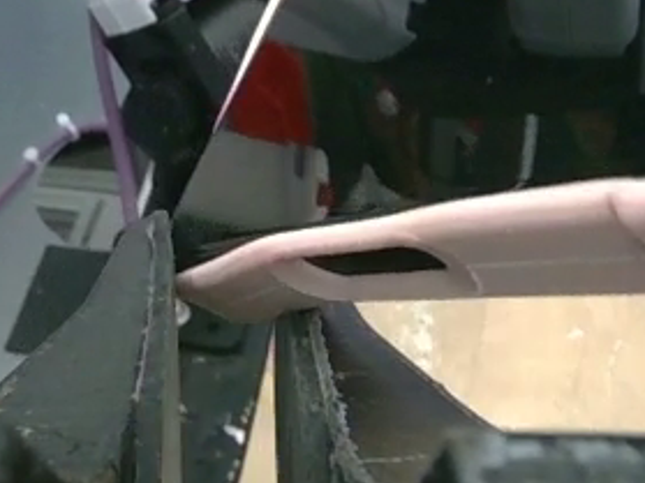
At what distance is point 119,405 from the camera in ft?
0.276

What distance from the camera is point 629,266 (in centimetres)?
7.2

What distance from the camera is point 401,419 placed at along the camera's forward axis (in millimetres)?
83

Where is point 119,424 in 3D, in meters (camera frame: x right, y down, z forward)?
(-0.016, 0.014, 0.079)

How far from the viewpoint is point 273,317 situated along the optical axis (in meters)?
0.106

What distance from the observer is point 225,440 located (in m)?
0.084

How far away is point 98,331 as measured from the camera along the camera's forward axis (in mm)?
100

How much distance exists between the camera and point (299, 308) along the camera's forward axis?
0.108 metres

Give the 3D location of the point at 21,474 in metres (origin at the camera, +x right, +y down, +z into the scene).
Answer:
(-0.010, 0.008, 0.035)

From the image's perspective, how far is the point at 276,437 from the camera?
0.256 feet

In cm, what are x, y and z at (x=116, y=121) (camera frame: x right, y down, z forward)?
(-10.6, -6.2, 50.7)

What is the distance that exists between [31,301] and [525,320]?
0.246 m

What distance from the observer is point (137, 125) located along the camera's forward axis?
0.457m
